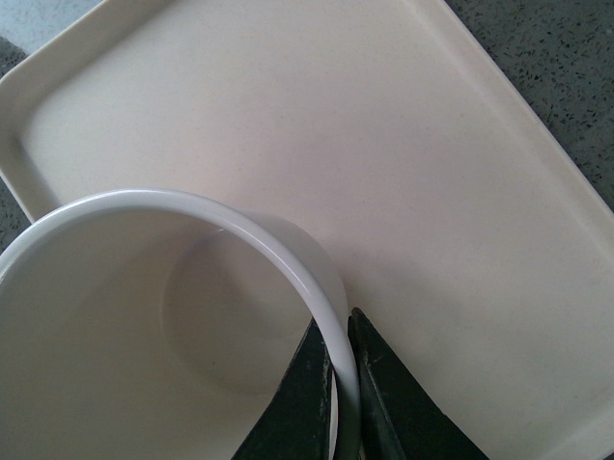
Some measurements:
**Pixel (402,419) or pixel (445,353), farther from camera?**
Pixel (445,353).

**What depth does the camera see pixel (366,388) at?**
About 7.5 cm.

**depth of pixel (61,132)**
About 19.6 cm.

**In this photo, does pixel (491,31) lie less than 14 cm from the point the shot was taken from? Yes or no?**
No.

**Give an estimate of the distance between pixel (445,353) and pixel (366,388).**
About 11.9 cm.

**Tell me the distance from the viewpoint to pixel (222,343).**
About 17.0 cm.

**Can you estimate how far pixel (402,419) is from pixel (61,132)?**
About 21.1 cm.

